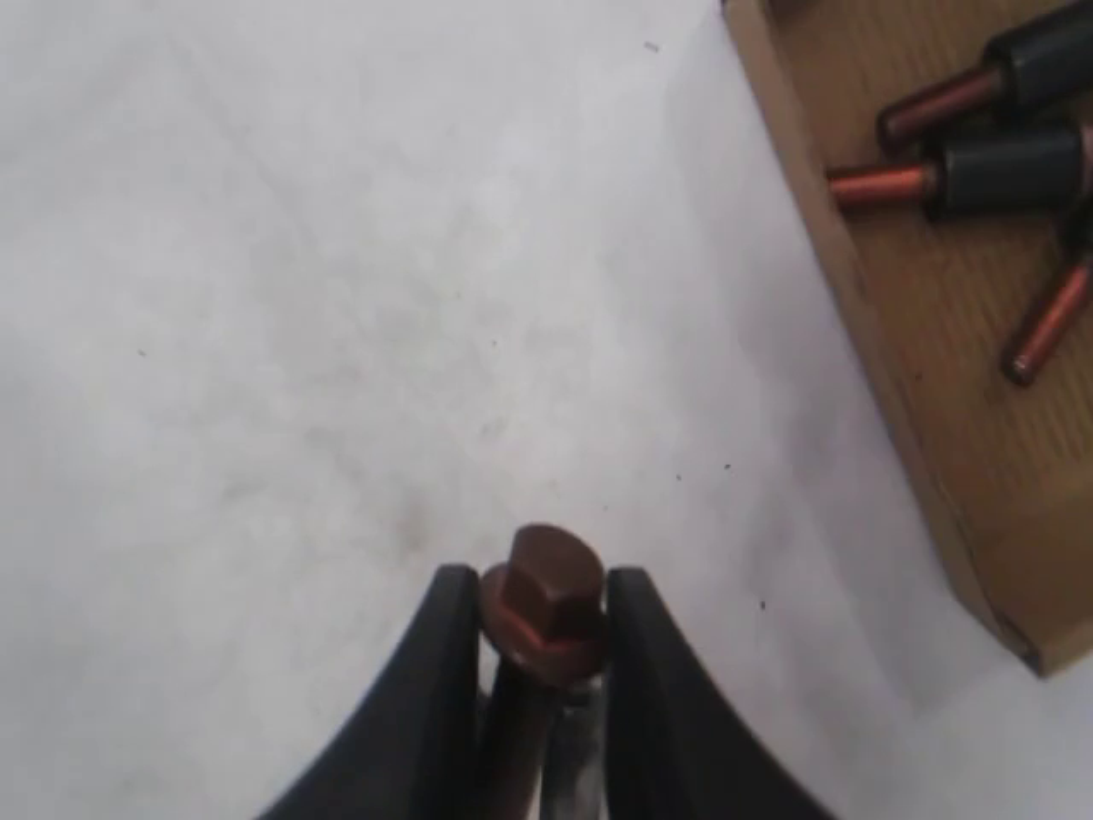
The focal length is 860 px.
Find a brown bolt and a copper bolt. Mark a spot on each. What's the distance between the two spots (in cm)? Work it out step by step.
Brown bolt: at (537, 598), depth ≈ 10.4 cm
Copper bolt: at (981, 86), depth ≈ 19.4 cm
Offset across the image ≈ 13.5 cm
Depth offset = 19.4 − 10.4 = 9.0 cm
Distance = √(offset across the image² + depth offset²) = √(13.5² + 9.0²) = 16.2 cm
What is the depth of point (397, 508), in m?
0.234
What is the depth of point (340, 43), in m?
0.219
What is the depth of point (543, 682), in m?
0.105
